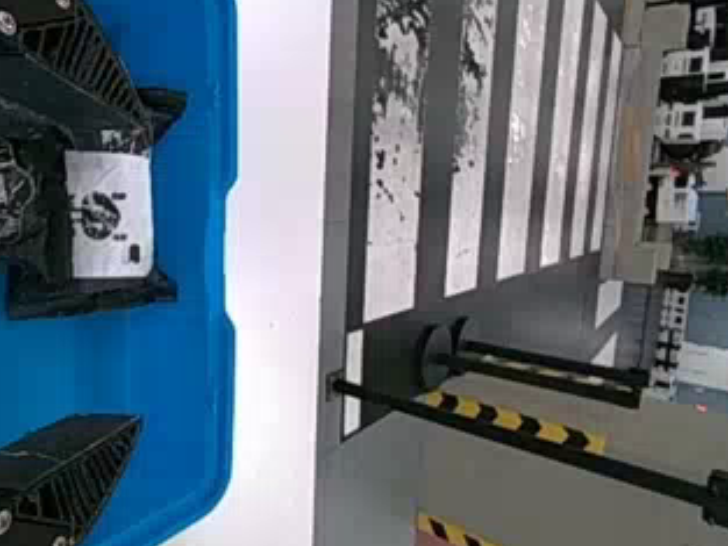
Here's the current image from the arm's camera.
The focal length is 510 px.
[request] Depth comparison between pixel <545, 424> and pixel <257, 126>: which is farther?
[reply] Pixel <545, 424>.
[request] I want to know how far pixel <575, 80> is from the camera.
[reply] 415 centimetres.
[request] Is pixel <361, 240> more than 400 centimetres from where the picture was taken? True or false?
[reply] False.
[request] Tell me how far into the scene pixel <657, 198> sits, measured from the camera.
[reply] 815 centimetres.
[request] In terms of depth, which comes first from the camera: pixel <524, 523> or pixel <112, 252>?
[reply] Pixel <112, 252>.
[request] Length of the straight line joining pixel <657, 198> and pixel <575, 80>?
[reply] 493 centimetres.
